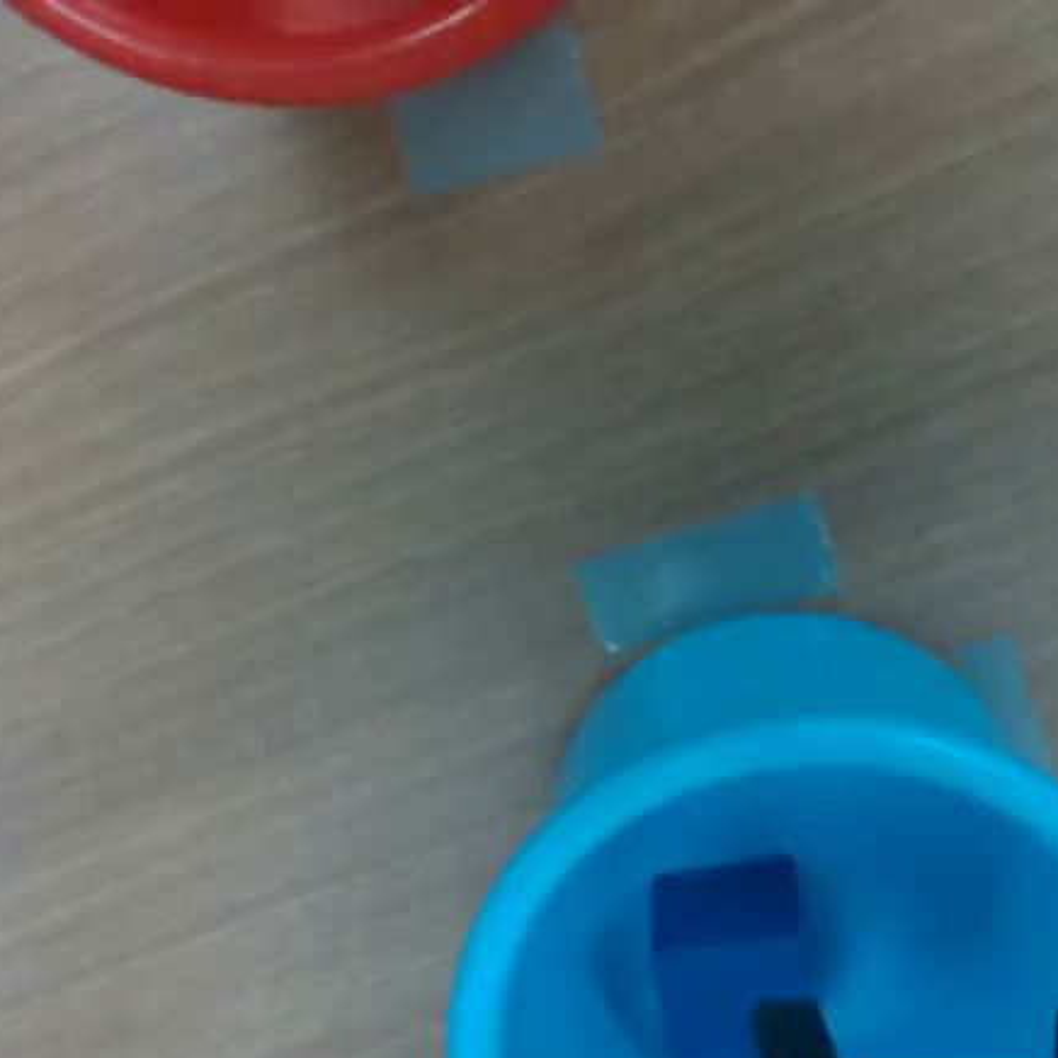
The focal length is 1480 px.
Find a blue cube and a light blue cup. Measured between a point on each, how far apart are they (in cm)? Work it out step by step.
Blue cube: pixel (731, 947), depth ≈ 24.3 cm
Light blue cup: pixel (974, 903), depth ≈ 26.0 cm
Gap across the image ≈ 4.4 cm
Depth gap = 26.0 - 24.3 = 1.7 cm
Distance = √(gap across the image² + depth gap²) = √(4.4² + 1.7²) = 4.7 cm
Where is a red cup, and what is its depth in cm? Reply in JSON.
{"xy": [236, 49], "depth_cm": 16.5}
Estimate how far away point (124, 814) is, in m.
0.274
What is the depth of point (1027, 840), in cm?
23.6
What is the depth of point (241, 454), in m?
0.254
